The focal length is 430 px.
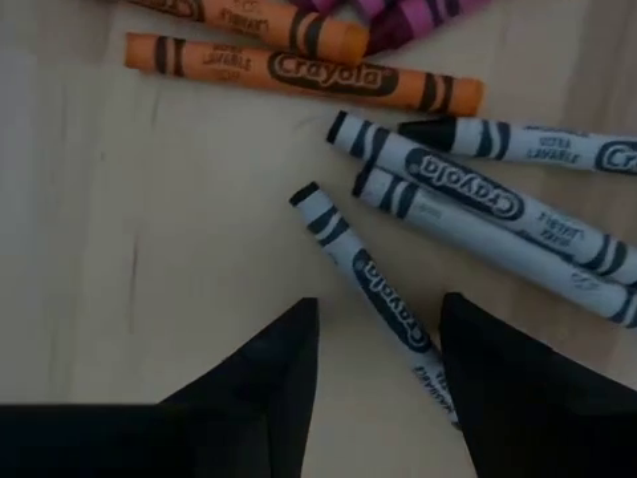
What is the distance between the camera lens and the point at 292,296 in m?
0.113

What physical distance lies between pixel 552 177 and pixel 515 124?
16 mm

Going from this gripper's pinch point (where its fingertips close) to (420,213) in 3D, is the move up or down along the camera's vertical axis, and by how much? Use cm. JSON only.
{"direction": "up", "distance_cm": 2.5}

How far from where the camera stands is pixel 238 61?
99mm

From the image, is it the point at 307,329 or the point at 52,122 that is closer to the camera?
the point at 307,329

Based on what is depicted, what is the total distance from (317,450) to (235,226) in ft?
0.214

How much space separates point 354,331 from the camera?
112 millimetres

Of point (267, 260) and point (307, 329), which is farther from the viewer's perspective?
point (267, 260)

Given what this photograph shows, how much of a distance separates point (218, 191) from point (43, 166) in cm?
4.7

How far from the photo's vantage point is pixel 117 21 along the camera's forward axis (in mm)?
107

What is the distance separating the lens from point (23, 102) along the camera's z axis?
0.368ft

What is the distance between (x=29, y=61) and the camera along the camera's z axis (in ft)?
0.363

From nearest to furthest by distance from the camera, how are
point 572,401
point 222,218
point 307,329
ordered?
point 572,401
point 307,329
point 222,218

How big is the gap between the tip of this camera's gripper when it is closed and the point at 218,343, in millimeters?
43

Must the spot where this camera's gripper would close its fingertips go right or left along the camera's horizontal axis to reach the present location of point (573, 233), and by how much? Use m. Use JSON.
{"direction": "right", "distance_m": 0.044}

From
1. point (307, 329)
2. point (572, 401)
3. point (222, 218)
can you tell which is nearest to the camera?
point (572, 401)

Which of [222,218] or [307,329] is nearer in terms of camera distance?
[307,329]

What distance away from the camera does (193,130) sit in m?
0.109

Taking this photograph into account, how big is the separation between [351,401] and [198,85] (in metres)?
0.090

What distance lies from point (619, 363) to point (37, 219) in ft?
0.510

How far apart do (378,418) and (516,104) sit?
87 mm

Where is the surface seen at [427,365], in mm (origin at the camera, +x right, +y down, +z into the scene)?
(27, 32, 107)

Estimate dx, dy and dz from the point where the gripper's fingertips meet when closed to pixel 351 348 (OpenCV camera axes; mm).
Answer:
(-7, 10, 5)

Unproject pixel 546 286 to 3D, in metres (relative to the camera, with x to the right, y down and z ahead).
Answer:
(0.055, 0.011, 0.101)

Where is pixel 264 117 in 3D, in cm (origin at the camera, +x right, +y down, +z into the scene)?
(-1.3, -3.0, 10.7)

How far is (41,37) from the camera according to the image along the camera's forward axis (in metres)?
0.109

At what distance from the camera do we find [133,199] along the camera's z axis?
0.113 meters
